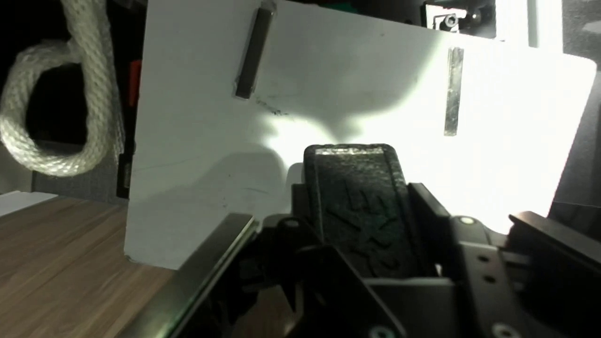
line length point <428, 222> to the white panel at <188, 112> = 17.4 cm
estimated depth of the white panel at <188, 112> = 23.9 cm
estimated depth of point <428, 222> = 14.1 cm
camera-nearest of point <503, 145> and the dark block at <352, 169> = the dark block at <352, 169>
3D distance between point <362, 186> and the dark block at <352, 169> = 1.1 cm
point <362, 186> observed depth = 15.7 cm
